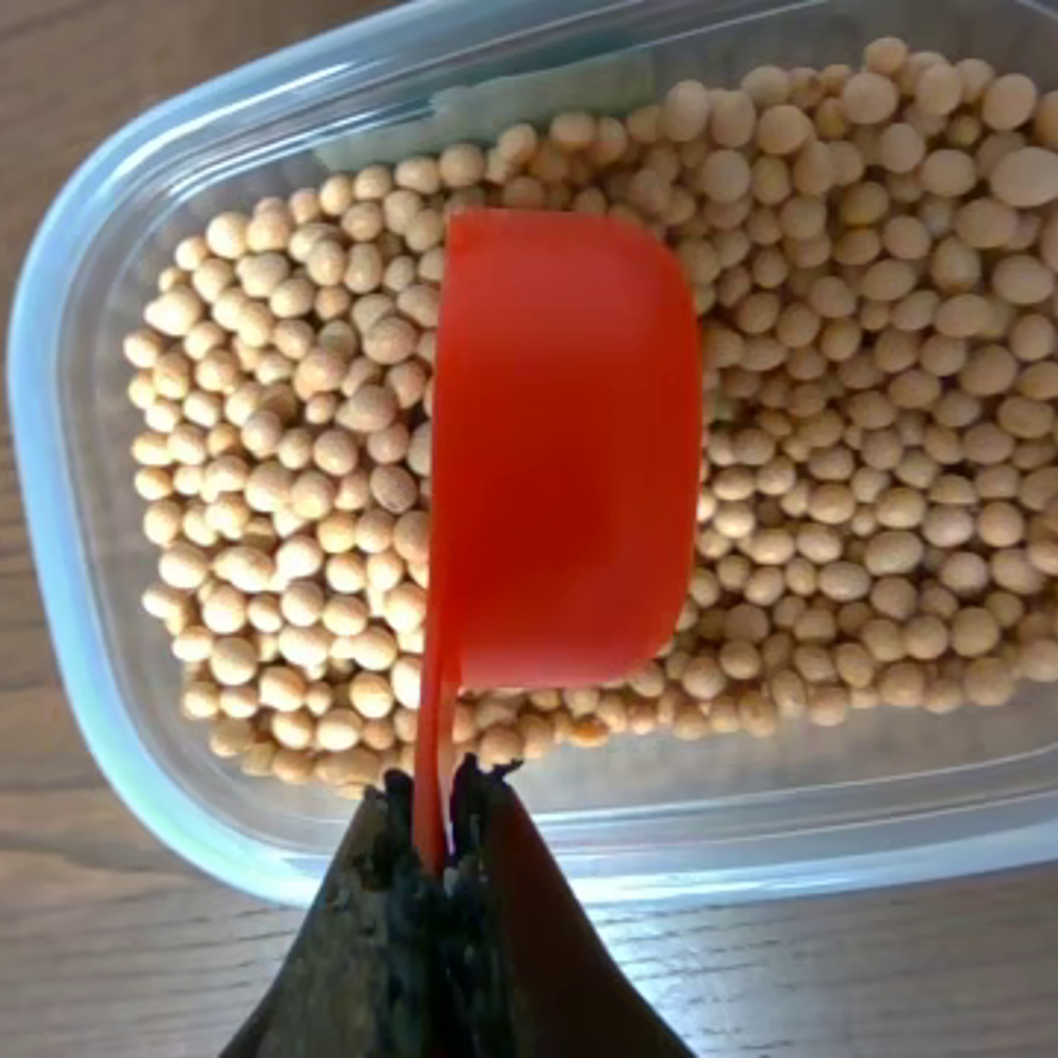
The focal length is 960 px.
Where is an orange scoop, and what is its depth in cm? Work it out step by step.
Pixel: (568, 371)
Endpoints: (432, 538), (688, 551)
Span in the image = sqrt((688 - 432)^2 + (551 - 538)^2) = 256 px
Actual span: about 3.0 cm
Distance = focal length * actual span / span in the image = 960 * 3.0 / 256 = 11.2 cm
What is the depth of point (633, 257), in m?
0.112
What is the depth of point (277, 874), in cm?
13.4
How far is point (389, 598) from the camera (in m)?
0.145
